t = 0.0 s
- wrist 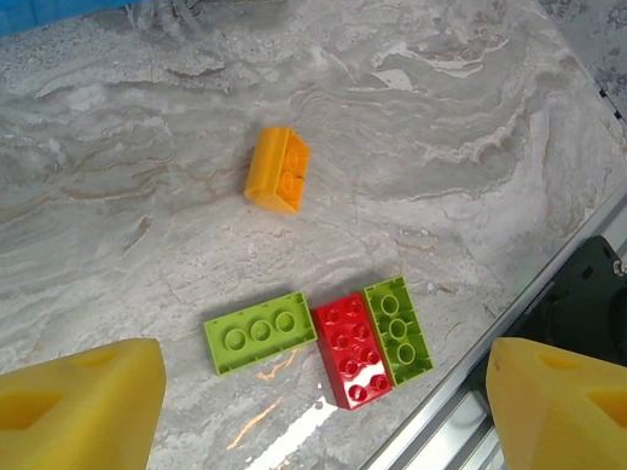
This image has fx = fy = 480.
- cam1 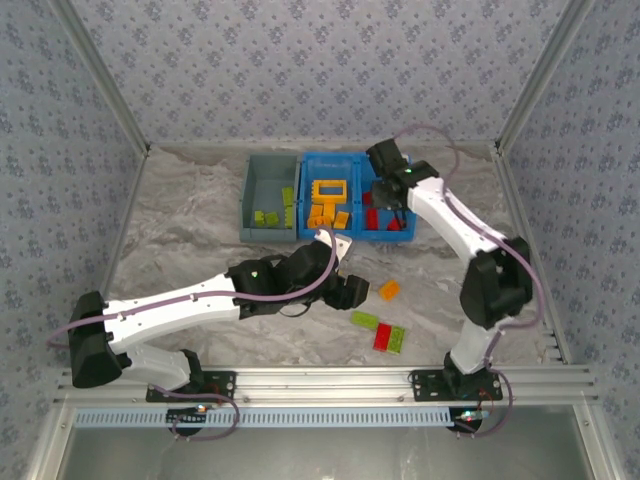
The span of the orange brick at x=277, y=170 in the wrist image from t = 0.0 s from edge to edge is 3.8 cm.
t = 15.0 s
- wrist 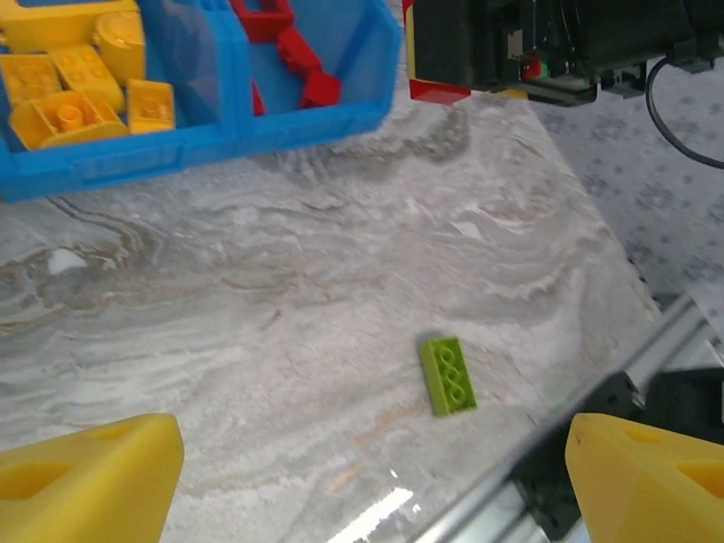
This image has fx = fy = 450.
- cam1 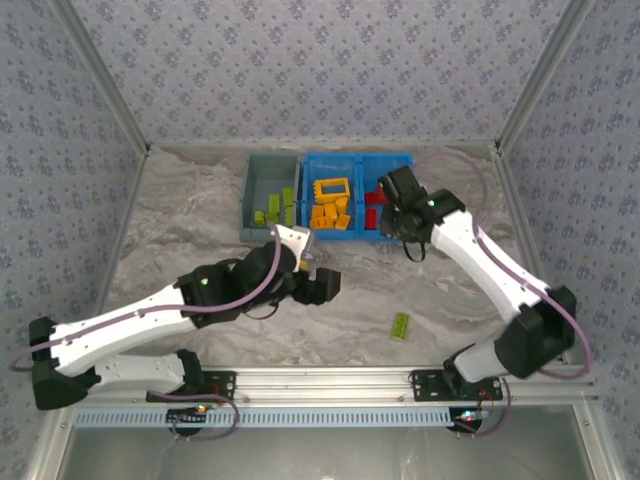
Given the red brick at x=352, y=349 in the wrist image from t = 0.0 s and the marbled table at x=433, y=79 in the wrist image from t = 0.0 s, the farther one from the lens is the marbled table.
